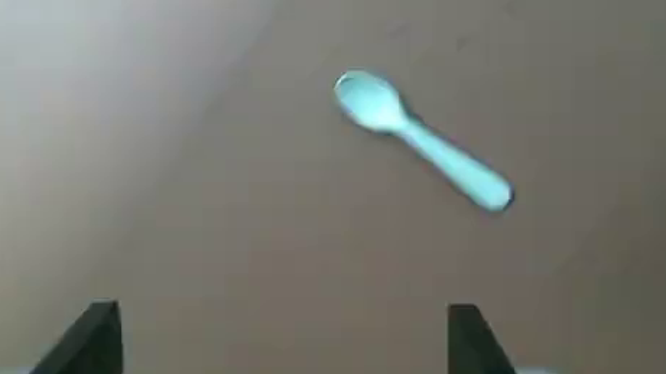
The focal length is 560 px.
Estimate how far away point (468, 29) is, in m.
0.404
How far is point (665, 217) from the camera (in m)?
0.418
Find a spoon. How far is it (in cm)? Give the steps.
Pixel: (421, 140)
Edge pixels: (337, 79), (513, 196)
Span in pixels = √((513 − 337)² + (196 − 79)²) = 211 px
Real span ≈ 16.0 cm
Distance = focal length × real span ÷ span in pixels = 560 × 16.0 ÷ 211 = 42.5 cm
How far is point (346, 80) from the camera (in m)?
0.418
